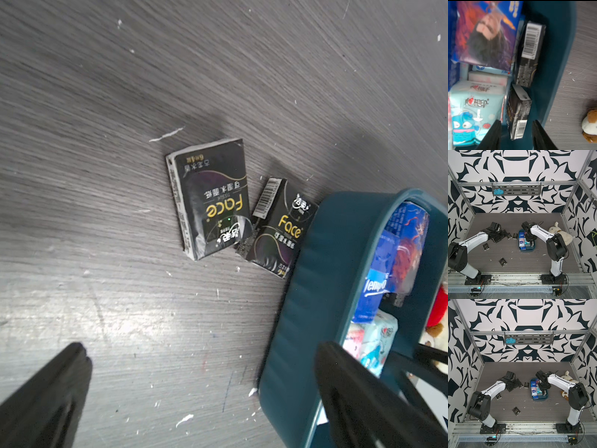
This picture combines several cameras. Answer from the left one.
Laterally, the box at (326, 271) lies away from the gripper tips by 103mm right.
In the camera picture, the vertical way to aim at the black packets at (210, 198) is up.
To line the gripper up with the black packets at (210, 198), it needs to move 9mm right.
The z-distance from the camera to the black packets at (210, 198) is 150mm.
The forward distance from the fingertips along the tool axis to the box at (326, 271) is 96mm.
